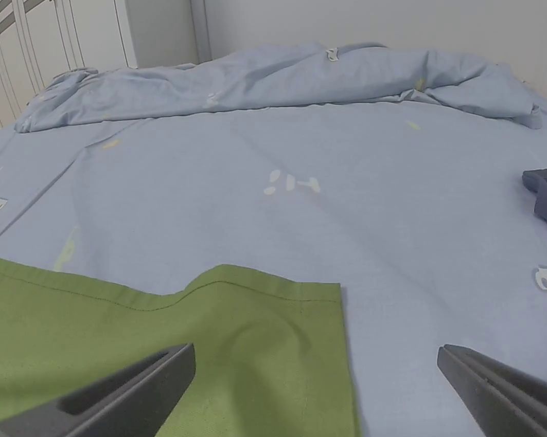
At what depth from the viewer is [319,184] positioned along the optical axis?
228 millimetres

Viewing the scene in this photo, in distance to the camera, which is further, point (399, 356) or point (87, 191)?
point (87, 191)

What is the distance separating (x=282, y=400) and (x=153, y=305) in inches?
3.57

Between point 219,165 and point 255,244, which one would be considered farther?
point 219,165

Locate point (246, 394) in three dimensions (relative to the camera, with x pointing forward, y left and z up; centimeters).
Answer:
(10.0, 1.3, -7.4)

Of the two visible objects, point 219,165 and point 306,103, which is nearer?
point 219,165

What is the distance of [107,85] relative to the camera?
57.1cm

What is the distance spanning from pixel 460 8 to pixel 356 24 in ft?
1.69

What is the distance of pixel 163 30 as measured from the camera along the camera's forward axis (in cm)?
104.9

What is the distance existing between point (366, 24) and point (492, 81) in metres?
0.96

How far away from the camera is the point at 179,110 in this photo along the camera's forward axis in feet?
1.44

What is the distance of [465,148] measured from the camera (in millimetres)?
266

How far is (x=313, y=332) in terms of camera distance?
4.77 inches

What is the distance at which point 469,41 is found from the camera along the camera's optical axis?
92.2 cm

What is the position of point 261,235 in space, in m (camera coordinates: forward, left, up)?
(0.185, 0.008, -0.012)

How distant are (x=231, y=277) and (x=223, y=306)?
0.73 inches

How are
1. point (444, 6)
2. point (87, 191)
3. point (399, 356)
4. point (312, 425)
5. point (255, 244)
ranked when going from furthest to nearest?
1. point (444, 6)
2. point (87, 191)
3. point (255, 244)
4. point (399, 356)
5. point (312, 425)

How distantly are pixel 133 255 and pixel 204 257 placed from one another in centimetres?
5.6

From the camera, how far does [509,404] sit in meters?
0.04

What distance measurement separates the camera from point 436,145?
274 millimetres

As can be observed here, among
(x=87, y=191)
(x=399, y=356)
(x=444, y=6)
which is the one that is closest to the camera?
(x=399, y=356)

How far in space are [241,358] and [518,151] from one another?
0.40 m

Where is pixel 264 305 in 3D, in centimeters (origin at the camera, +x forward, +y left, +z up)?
(13.0, 0.5, -4.3)
